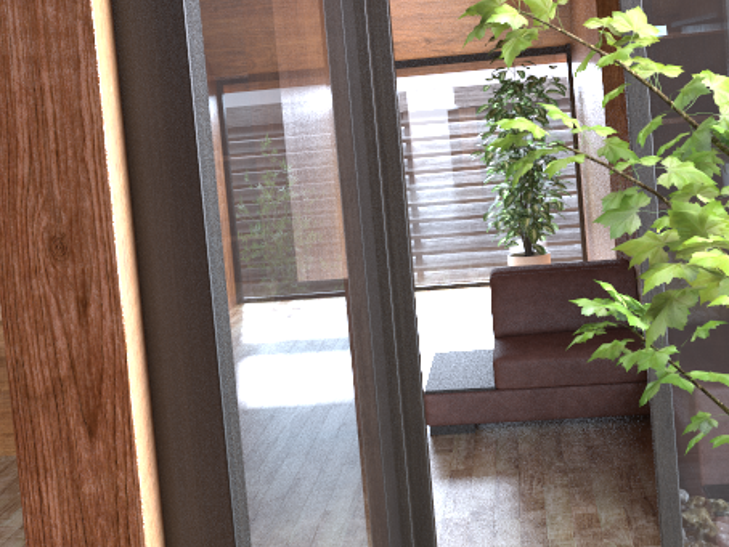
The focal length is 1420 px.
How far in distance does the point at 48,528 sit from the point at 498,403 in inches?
185

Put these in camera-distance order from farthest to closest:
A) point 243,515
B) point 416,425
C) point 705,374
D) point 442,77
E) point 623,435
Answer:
point 442,77, point 623,435, point 416,425, point 705,374, point 243,515

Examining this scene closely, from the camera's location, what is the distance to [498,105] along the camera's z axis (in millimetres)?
8960

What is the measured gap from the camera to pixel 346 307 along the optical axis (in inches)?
101

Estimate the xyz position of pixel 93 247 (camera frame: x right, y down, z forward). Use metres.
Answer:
(-0.21, -0.02, 1.11)

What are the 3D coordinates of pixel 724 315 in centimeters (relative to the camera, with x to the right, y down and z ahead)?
(79, 9, 317)

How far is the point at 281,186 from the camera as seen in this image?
1973 mm

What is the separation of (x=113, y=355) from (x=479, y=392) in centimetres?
473

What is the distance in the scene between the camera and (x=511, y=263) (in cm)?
904

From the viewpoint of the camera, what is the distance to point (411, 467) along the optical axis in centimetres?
326

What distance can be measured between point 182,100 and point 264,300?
0.66m

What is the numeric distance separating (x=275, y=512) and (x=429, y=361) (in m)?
5.55

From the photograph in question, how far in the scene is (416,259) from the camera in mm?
9634

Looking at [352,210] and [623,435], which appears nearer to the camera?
[352,210]

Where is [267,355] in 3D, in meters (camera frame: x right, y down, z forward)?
(-0.12, 0.10, 1.78)

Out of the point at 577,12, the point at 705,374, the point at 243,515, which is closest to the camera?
the point at 243,515

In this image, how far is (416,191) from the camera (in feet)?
31.4

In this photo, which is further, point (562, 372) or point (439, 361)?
point (439, 361)

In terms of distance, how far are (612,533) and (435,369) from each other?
1.81 meters

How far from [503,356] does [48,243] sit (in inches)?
187

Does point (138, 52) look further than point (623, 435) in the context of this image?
No

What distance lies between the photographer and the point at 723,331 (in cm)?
317

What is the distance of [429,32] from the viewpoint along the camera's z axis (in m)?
9.13
